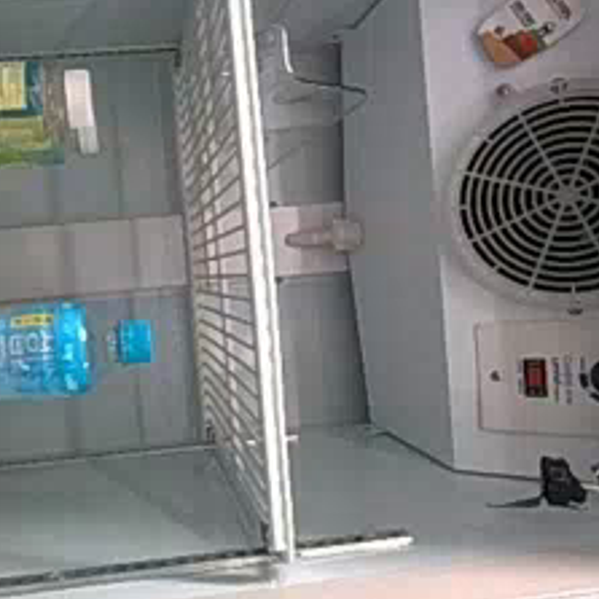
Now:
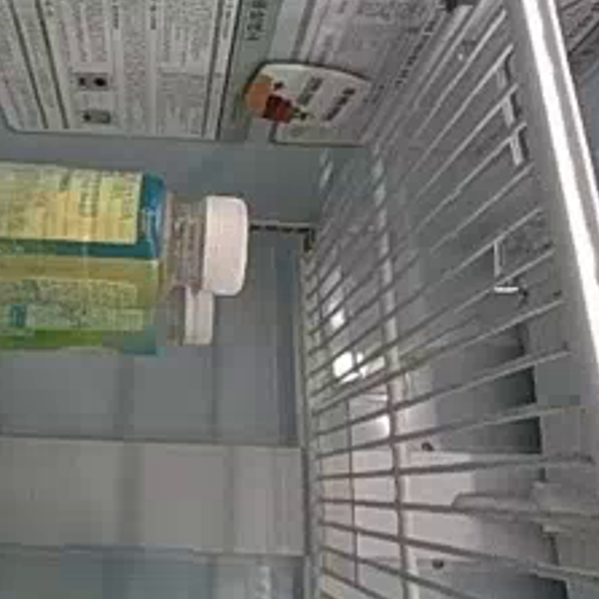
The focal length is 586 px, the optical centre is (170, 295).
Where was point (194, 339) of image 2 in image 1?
[86, 151]
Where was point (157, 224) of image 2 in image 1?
[37, 94]
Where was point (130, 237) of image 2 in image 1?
[23, 104]
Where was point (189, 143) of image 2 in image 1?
[67, 0]
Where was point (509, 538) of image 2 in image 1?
[319, 257]
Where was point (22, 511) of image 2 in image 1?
out of view
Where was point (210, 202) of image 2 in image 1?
[67, 76]
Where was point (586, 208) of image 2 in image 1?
[247, 73]
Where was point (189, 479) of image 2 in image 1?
[106, 244]
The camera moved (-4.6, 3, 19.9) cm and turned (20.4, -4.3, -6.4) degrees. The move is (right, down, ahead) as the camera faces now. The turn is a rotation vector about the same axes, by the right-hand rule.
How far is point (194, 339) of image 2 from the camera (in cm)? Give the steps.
Same point in image 1: (86, 151)
Lens distortion: small
Without the rotation = (86, 151) rotated by (-20.4, 4.3, 6.4) degrees = (137, 357)
Shift in x = 137 - 194 = -57 px
Pixels from centre = 137 - 170 = -33 px
Depth = (focal length × move right - pixels from centre × move ahead) / shift = (586 × (-4.6) - (-33) × 19.9) / (-57) = (-2695.6 - (-656.7)) / (-57) = -2038.9 / (-57) = 35.8 cm
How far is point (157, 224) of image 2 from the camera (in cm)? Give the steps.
Same point in image 1: (37, 94)
Lens distortion: small
Without the rotation = (37, 94) rotated by (-20.4, 4.3, 6.4) degrees = (99, 301)
Shift in y = 301 - 224 = 77 px
Pixels from centre = 301 - 295 = 6 px
Depth = (focal length × move down - pixels from centre × move ahead) / shift = (586 × 3 - 6 × 19.9) / 77 = (1758 - 119.4) / 77 = 1638.6 / 77 = 21.3 cm
